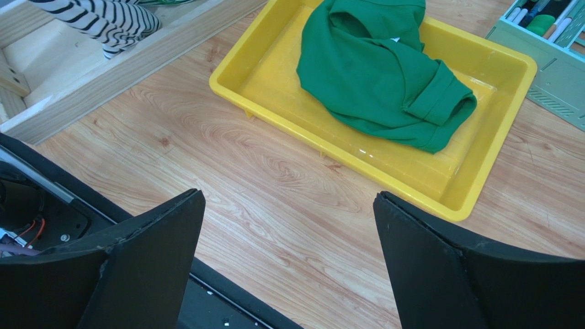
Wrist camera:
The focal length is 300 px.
Prompt: Is the tray near (x=437, y=181) left or right of the fingertips from this viewpoint?
Response: right

Prompt: Which item is closer to the fingertips of the robot's gripper, the striped cloth near (x=114, y=21) or the clothing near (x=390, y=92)?
Response: the clothing

Prompt: To bring the striped cloth near (x=114, y=21) over to the tray near (x=437, y=181), does the robot need to move it down or up in the image?
Response: down

